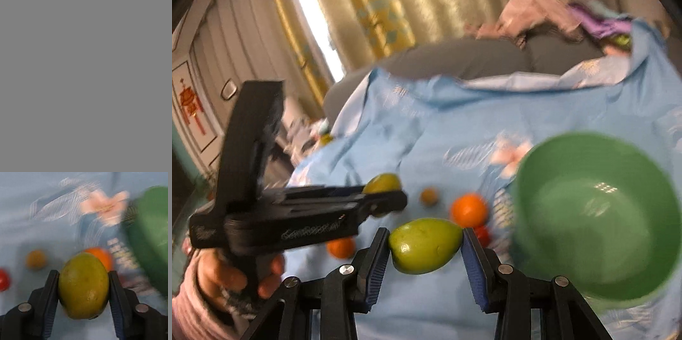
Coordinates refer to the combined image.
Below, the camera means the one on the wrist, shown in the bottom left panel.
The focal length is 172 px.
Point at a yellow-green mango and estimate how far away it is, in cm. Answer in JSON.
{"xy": [83, 286], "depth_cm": 9.9}
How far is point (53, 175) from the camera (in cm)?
35.9
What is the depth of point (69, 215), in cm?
28.1
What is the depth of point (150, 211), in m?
0.311
